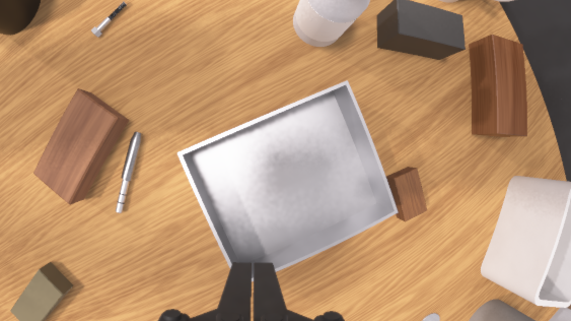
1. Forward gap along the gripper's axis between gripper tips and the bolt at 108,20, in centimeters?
12.4cm.
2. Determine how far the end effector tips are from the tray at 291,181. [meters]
0.141m.
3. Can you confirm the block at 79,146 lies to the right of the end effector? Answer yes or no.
No.
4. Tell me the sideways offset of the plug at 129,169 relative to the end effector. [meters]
0.100m to the left.
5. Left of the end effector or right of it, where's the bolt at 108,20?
Left.
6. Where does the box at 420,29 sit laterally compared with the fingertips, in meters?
0.133m to the right.
